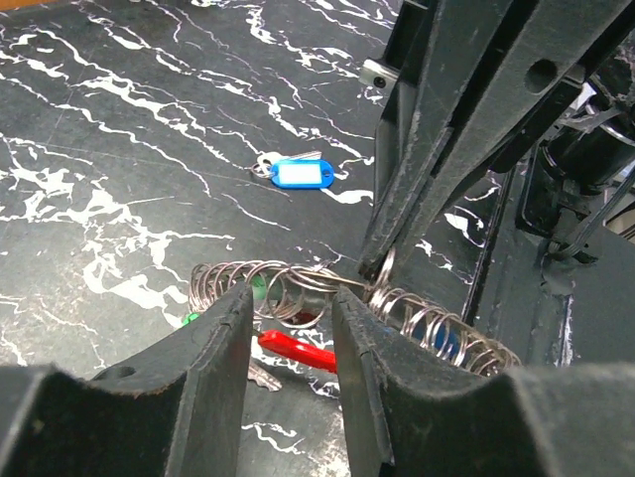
Pick the farther one: the spot at (x=152, y=224) or the spot at (x=597, y=86). Answer: The spot at (x=597, y=86).
For the spot at (x=192, y=247) and the spot at (x=493, y=179), whose distance to the camera is larger? Answer: The spot at (x=493, y=179).
What is the Euclidean distance between the spot at (x=237, y=89) and the spot at (x=152, y=224)? Answer: 153 millimetres.
How far off is the spot at (x=325, y=282) from whoever took this picture? Answer: 154 millimetres.
